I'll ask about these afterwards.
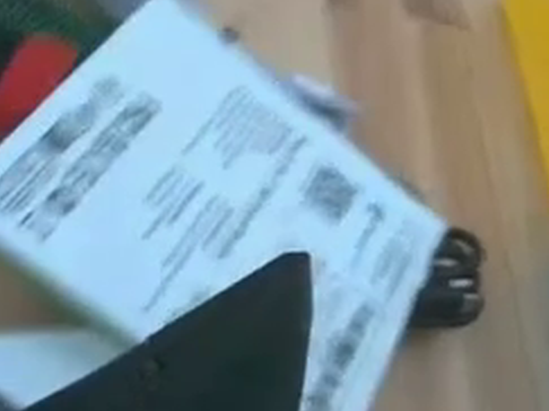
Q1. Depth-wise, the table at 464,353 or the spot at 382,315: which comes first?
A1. The spot at 382,315

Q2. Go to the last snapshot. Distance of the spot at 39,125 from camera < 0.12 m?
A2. No

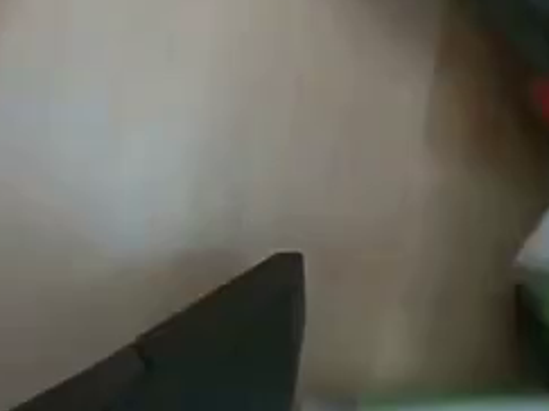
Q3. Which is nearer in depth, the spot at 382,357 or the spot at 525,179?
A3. The spot at 382,357

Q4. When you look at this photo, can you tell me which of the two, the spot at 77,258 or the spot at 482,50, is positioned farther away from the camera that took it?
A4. The spot at 482,50

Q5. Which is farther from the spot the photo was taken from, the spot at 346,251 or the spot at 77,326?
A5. The spot at 346,251

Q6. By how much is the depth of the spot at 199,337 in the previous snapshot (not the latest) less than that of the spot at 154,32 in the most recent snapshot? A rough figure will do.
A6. 0.03 m

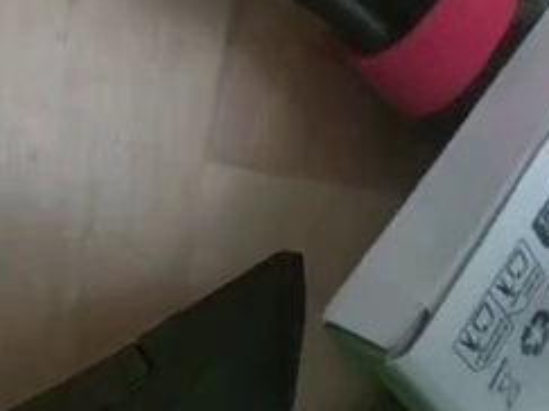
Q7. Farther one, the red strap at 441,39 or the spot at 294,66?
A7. The spot at 294,66

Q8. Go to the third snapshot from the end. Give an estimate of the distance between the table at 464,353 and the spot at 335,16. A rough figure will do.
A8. About 0.15 m

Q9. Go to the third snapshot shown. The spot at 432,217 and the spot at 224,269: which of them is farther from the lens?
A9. The spot at 224,269

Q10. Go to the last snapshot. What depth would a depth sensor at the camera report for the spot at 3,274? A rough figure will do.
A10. About 0.09 m

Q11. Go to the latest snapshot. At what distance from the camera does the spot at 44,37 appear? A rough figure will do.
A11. About 0.09 m

